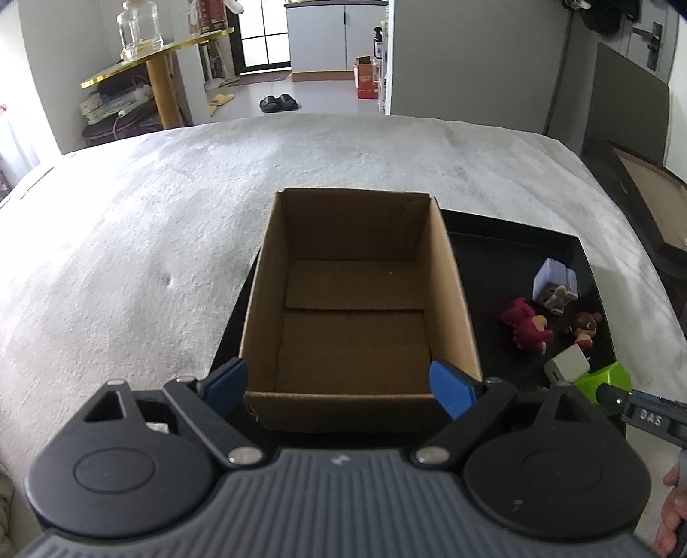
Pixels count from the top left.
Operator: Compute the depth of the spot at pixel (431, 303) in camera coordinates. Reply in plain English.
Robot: Along the camera's viewing axis, the spot at pixel (431, 303) is 28.6 cm out.
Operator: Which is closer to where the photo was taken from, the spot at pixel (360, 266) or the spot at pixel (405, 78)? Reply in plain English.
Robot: The spot at pixel (360, 266) and the spot at pixel (405, 78) differ in depth, and the closer of them is the spot at pixel (360, 266).
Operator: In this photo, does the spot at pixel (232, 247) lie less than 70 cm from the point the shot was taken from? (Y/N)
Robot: Y.
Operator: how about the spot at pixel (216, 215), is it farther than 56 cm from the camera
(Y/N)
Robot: N.
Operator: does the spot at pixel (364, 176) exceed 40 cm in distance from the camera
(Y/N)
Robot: Y.
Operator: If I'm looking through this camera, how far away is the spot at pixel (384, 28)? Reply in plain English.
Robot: The scene depth at the spot at pixel (384, 28) is 131.6 cm.
